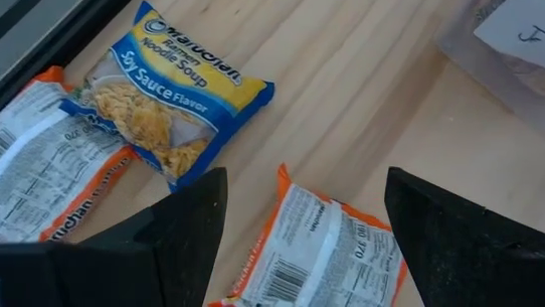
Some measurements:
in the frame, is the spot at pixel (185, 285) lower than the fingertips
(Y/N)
Y.
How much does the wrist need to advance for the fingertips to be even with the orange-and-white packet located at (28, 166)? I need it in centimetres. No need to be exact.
Approximately 12 centimetres.
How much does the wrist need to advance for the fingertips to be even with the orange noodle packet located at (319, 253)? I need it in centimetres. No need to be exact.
Approximately 8 centimetres.
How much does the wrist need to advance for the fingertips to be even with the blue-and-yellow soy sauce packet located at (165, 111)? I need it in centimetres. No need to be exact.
Approximately 13 centimetres.
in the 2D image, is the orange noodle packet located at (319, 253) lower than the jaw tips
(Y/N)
Y.
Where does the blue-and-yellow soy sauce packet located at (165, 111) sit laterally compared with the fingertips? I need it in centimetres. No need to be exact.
Estimate: 9 centimetres left.
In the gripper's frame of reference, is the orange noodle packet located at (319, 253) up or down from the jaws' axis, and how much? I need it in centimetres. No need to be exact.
It's 10 centimetres down in the gripper's frame.
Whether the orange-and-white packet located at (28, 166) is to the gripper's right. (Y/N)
N
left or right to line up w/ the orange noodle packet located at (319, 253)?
The answer is right.
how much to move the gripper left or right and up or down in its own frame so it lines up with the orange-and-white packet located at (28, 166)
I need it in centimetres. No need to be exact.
Move 20 centimetres left and 5 centimetres down.
